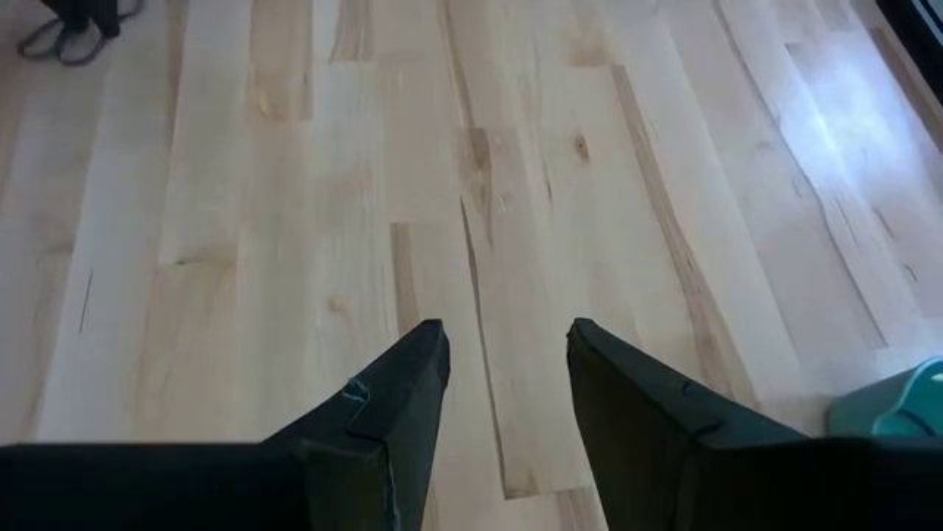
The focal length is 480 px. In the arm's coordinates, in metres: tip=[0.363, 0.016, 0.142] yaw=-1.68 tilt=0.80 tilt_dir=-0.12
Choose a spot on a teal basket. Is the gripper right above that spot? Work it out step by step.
Teal basket: at (895, 407)
Spot straight below the gripper: (484, 422)
Error right in the picture ~ 0.176 m
Error up in the picture ~ 0.001 m
Picture right, in the arm's axes = (cos(yaw), sin(yaw)) = (cos(-1.68), sin(-1.68)) = (-0.109, -0.994)
Picture up, in the arm's axes = (-sin(yaw), cos(yaw)) = (0.994, -0.109)
Move = error right * picture right + error up * picture up = 0.176 * (-0.109, -0.994) + 0.001 * (0.994, -0.109) = (-0.018, -0.175) m
Target = tip + move = (0.363, 0.016) + (-0.018, -0.175) = (0.345, -0.159) m
Length of the move = sqrt((-0.018)**2 + (-0.175)**2) = 0.176 m
Lined up (within 0.02 m)? 0.176 >= 0.02, so no
